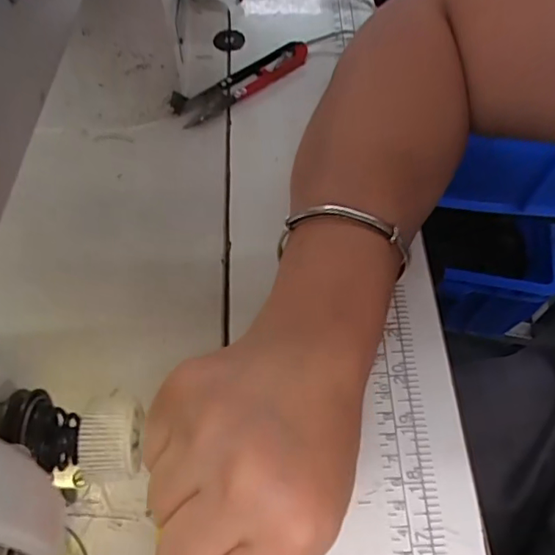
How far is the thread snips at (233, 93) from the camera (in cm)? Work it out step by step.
Edge pixels: (178, 111), (307, 56)
Physical size ≈ 9.3 cm
Apparent size = √((307 − 178)² + (111 − 56)²) = 140 px
Focal length ≈ 550 px
Depth = focal length × physical size / apparent size = 550 × 9.3 / 140 = 36.5 cm
